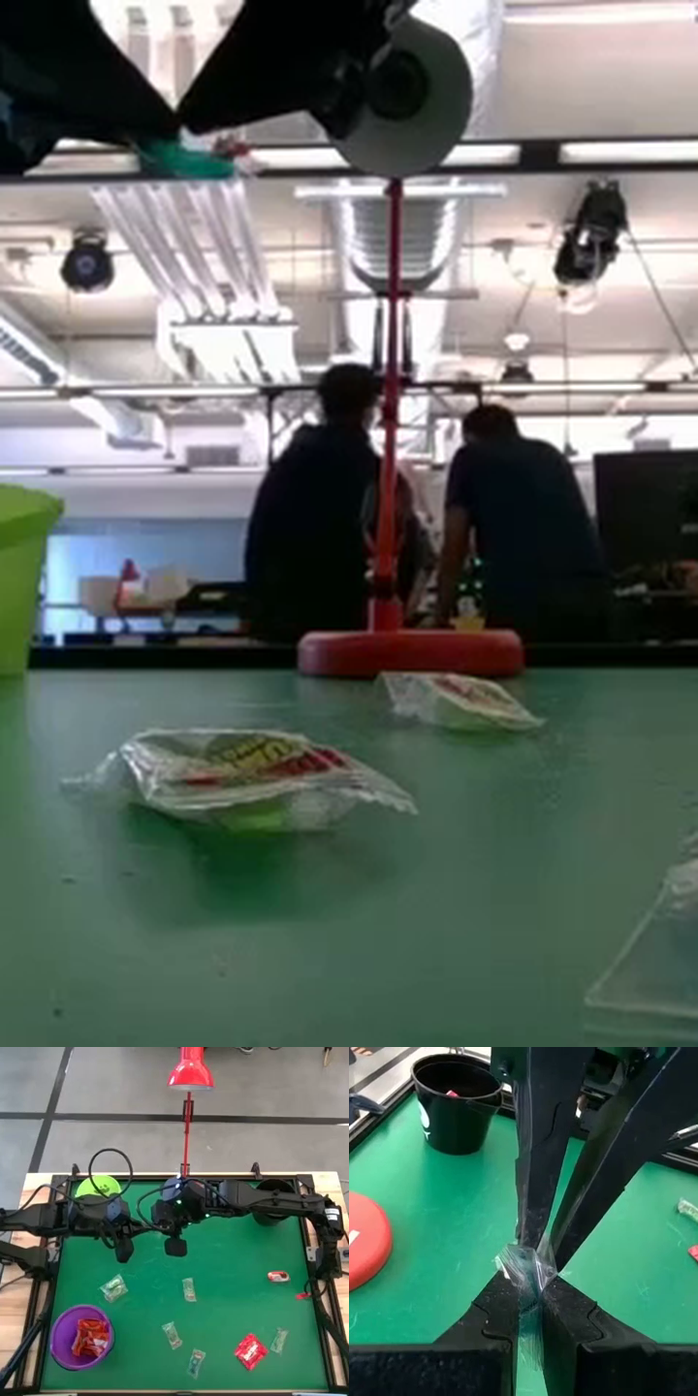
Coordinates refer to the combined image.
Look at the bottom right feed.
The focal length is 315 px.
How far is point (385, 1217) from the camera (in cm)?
40.6
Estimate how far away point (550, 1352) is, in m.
0.078
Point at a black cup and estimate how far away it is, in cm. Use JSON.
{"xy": [458, 1103], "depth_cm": 46.1}
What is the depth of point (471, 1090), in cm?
56.3
